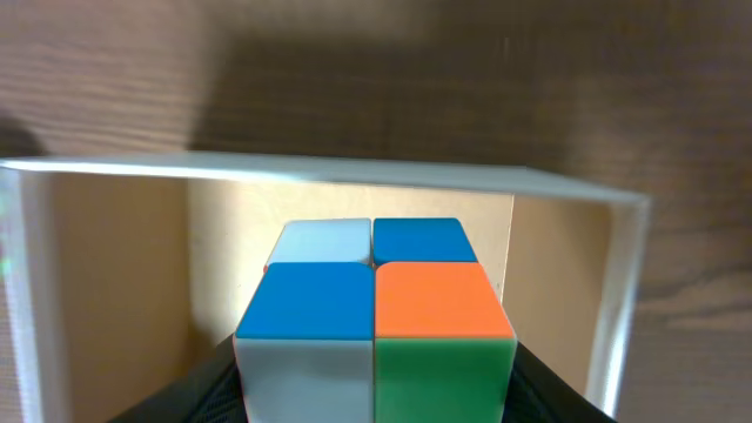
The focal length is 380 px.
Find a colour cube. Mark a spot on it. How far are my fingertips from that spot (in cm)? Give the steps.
Where the fingertips would meet: pixel (371, 350), depth ≈ 9.5 cm
Colour cube: pixel (377, 342), depth ≈ 6.7 cm
Ahead = object depth - fingertip depth = 6.7 - 9.5 = -2.8 cm
Right of the fingertips ≈ 0.1 cm
Down from the fingertips ≈ -1.2 cm
Distance = sqrt(ahead^2 + right^2 + down^2) = sqrt((-2.8)^2 + 0.1^2 + (-1.2)^2) = 3.0 cm
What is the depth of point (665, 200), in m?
0.207
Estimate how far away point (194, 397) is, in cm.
6.1
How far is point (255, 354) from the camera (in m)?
0.068
